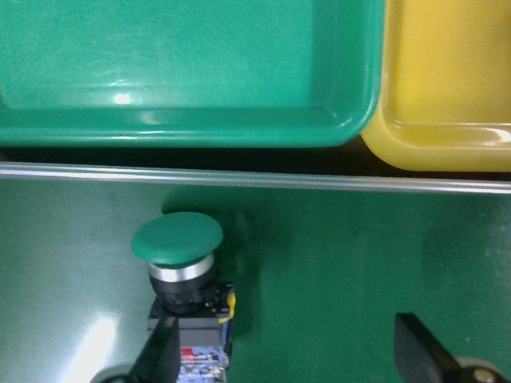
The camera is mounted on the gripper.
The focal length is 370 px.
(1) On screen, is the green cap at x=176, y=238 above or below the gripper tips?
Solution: Above.
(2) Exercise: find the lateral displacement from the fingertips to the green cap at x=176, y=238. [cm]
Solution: 4.8 centimetres left.
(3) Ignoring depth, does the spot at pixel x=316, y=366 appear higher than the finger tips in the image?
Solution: No.
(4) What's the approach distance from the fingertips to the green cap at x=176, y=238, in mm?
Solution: Roughly 10 millimetres.
